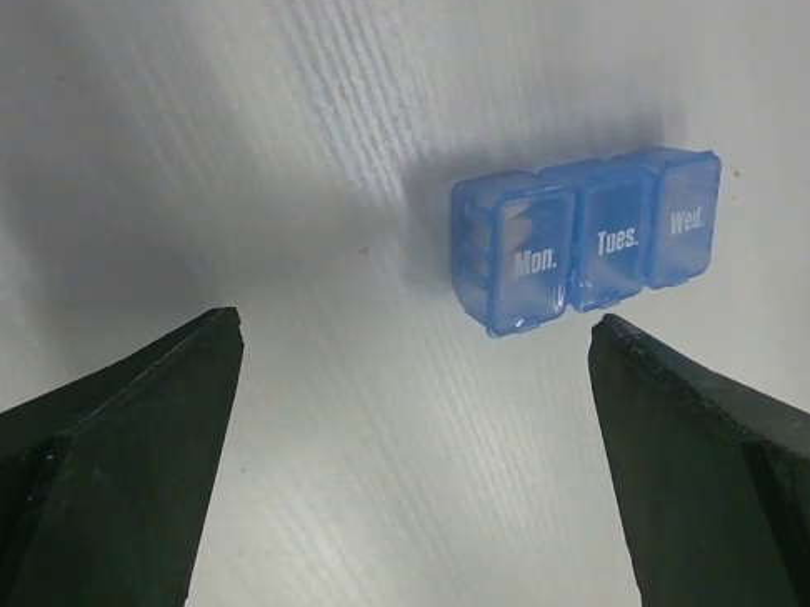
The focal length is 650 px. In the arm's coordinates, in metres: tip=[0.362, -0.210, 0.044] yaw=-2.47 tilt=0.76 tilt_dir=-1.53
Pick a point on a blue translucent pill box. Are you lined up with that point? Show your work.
Blue translucent pill box: at (577, 234)
Spot straight below the gripper: (361, 295)
Gap right in the picture ≈ 0.054 m
Gap up in the picture ≈ 0.015 m
Picture right, in the arm's axes = (cos(yaw), sin(yaw)) = (cos(-2.47), sin(-2.47)) = (-0.783, -0.622)
Picture up, in the arm's axes = (-sin(yaw), cos(yaw)) = (0.622, -0.783)
Move = gap right × picture right + gap up × picture up = 0.054 × (-0.783, -0.622) + 0.015 × (0.622, -0.783) = (-0.033, -0.045) m
New position = tip + move = (0.362, -0.210) + (-0.033, -0.045) = (0.329, -0.255) m
Length of the move = √((-0.033)² + (-0.045)²) = 0.056 m
Lined up (within 0.02 m)? 0.056 ≥ 0.02, so no
